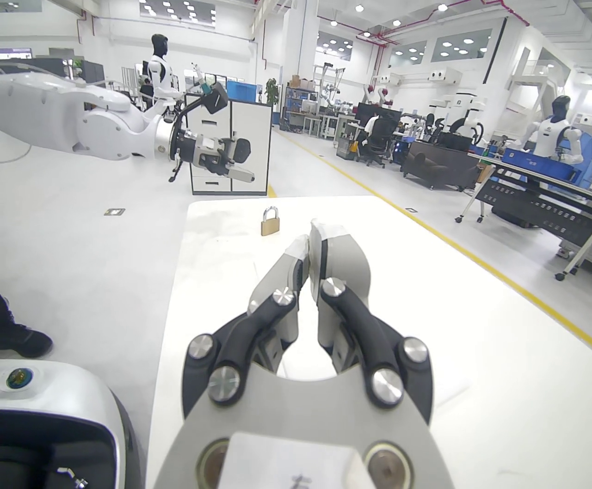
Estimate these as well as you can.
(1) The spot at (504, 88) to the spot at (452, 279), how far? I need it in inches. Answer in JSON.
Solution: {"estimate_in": 247.2}
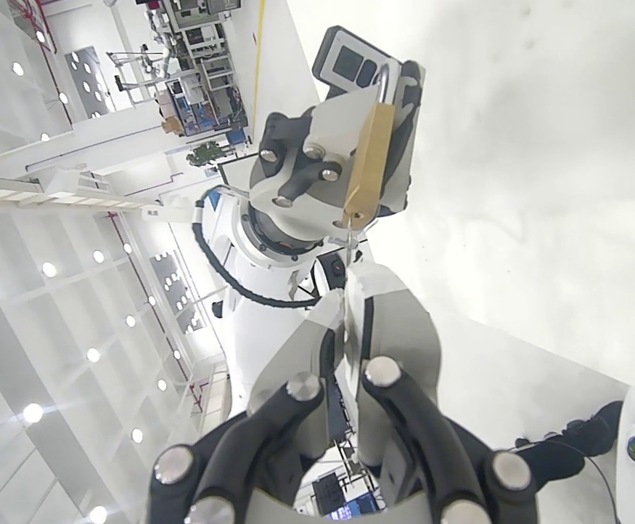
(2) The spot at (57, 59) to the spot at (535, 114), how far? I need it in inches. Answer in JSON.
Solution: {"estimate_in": 291.6}
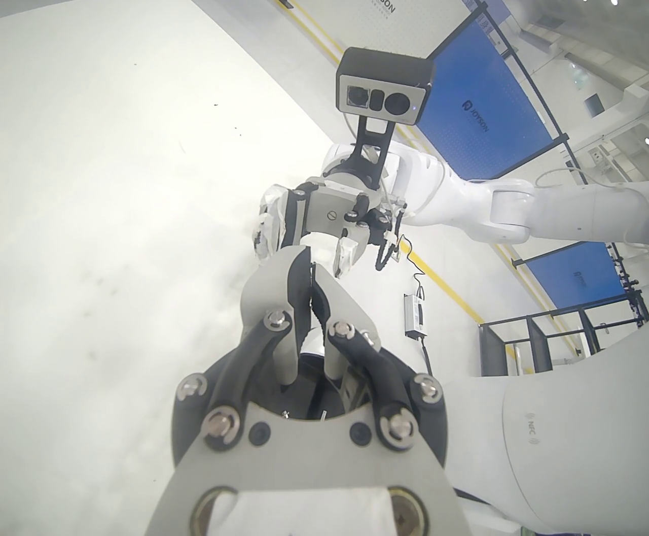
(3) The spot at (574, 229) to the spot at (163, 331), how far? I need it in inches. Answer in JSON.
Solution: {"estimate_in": 23.2}
